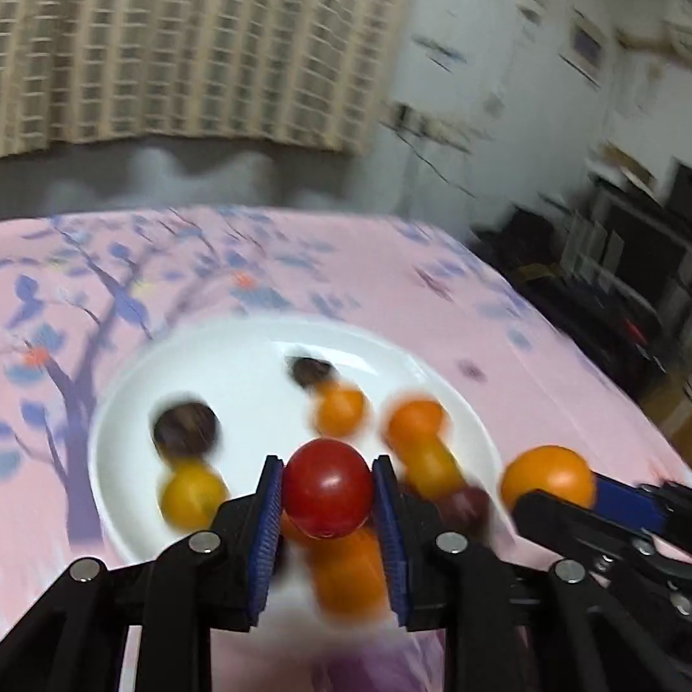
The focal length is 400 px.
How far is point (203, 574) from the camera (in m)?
0.071
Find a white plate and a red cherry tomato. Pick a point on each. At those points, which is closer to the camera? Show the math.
White plate: at (229, 361), depth ≈ 29.4 cm
Red cherry tomato: at (325, 483), depth ≈ 10.6 cm
Depths: 10.6 < 29.4
Answer: red cherry tomato
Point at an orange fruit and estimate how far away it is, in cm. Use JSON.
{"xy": [550, 469], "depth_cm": 11.9}
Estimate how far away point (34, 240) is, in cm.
39.8
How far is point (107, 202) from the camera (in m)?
0.839
